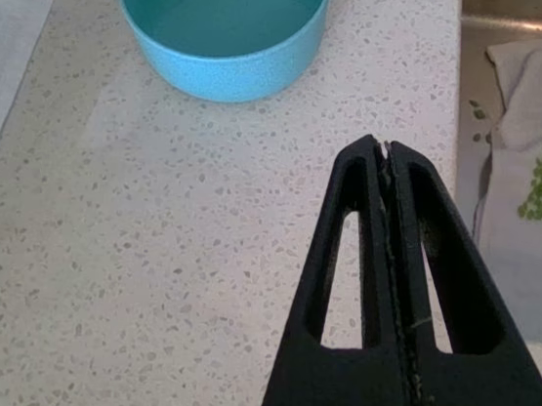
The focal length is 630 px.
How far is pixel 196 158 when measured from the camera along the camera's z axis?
358 mm

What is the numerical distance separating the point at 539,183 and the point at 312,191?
34.4 centimetres

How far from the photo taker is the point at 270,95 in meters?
0.37

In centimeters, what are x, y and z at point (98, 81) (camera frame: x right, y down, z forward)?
(-10.1, -7.2, 37.9)

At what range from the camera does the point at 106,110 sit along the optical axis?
1.221 feet

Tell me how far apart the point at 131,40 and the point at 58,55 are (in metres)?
0.04

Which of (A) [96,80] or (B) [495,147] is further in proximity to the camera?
(B) [495,147]

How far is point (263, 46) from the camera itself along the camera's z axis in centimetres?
37.2

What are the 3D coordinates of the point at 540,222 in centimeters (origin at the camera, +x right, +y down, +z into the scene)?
(25.8, 1.8, 58.0)

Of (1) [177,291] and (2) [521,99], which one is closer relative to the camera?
(1) [177,291]

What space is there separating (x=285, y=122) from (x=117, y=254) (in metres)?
0.12

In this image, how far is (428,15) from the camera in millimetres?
385

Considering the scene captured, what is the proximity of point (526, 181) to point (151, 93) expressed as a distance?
39.2 cm

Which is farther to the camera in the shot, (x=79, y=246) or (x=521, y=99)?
(x=521, y=99)

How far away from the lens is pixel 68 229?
347 mm

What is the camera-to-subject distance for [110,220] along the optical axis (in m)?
0.35

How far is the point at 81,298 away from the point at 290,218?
11.5 centimetres

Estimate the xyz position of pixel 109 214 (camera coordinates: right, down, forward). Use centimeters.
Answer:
(-8.6, 0.6, 34.9)

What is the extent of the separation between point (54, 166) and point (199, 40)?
0.11 m

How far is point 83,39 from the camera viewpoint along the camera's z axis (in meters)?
0.39

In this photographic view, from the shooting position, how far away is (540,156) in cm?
60.4
